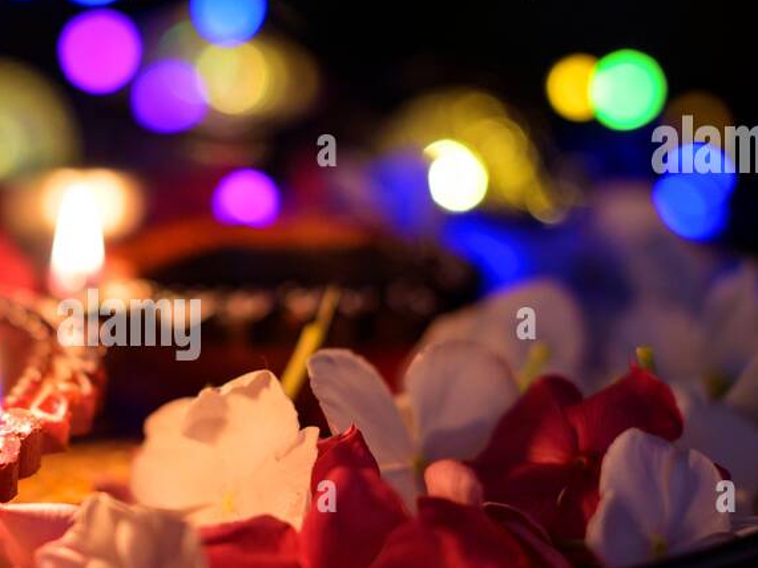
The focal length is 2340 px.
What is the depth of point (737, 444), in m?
0.367
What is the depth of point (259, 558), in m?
0.317
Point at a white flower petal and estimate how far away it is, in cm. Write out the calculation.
Location: (225, 454)
Opposite edges: (129, 478), (314, 431)
Apparent size = √((314 - 129)² + (478 - 431)²) = 191 px
Real size ≈ 2.8 cm
Distance from the camera = focal length × real size / apparent size = 2340 × 2.8 / 191 = 34.3 cm
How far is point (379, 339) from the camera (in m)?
0.418
